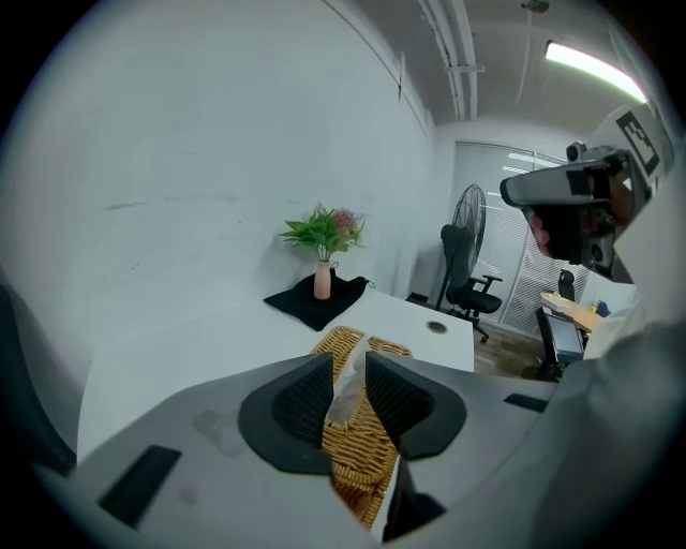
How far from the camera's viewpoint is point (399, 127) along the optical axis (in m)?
0.899

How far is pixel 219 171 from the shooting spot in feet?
0.950

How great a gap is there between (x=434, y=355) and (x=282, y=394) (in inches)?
14.58

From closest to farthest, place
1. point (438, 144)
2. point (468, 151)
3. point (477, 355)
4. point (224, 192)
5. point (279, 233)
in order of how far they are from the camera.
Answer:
1. point (224, 192)
2. point (279, 233)
3. point (477, 355)
4. point (468, 151)
5. point (438, 144)

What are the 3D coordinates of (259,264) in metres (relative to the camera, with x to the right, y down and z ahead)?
(-0.252, -0.027, 0.452)

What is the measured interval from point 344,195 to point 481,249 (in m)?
2.172

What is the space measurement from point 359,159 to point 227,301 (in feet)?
2.602

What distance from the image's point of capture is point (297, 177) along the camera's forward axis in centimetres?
46.7

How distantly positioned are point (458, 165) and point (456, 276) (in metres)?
1.693

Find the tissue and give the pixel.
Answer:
(348,389)

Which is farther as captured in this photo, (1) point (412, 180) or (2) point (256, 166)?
(1) point (412, 180)

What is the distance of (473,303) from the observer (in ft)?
4.413

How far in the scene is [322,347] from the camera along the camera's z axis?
0.201 m

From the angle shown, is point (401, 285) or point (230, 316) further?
point (401, 285)

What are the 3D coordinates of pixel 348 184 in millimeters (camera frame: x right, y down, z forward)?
(21, -395, 670)

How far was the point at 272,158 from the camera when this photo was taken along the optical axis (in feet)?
1.258

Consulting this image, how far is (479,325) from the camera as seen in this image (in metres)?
1.743

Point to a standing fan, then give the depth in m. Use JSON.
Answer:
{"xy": [466, 220], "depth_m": 0.915}

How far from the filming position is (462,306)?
1420 mm

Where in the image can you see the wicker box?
(363,449)
